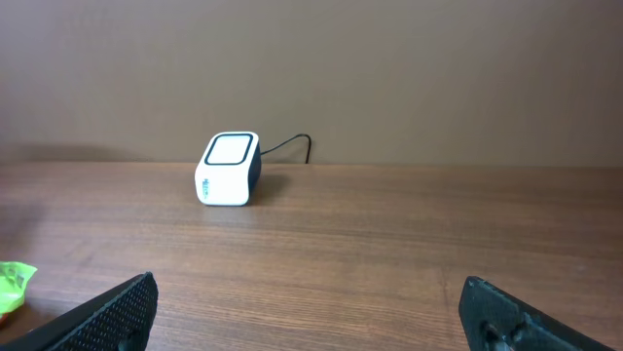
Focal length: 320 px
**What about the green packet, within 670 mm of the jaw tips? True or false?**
true

